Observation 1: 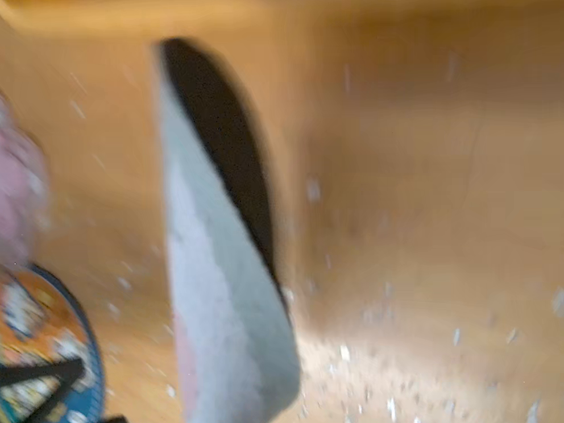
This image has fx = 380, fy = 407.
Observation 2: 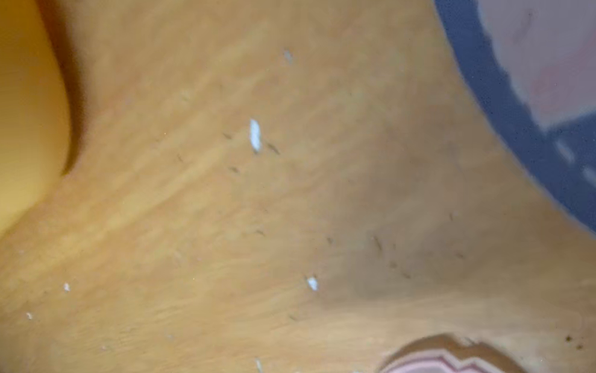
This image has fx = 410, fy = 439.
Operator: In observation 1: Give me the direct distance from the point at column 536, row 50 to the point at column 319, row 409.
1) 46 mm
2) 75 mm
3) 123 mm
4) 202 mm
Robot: 4)
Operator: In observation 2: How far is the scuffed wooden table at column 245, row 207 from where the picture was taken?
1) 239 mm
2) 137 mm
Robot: 2)
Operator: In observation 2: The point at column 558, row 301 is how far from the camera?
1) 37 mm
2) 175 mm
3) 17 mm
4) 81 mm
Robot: 4)
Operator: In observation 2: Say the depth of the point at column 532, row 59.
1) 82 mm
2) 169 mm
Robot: 1)
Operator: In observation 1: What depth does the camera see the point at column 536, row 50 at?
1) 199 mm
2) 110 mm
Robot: 1)
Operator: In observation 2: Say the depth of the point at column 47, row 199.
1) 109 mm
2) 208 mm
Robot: 2)
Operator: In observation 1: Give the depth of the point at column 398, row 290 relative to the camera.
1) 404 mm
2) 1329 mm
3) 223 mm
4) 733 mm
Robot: 3)
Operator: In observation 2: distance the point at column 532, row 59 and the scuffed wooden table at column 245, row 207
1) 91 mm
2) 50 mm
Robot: 1)
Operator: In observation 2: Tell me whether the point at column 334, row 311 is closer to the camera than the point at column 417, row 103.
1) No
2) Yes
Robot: 1)
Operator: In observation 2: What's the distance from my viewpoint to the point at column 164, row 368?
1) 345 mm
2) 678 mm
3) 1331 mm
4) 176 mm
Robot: 4)
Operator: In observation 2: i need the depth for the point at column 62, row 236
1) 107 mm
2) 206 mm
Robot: 2)
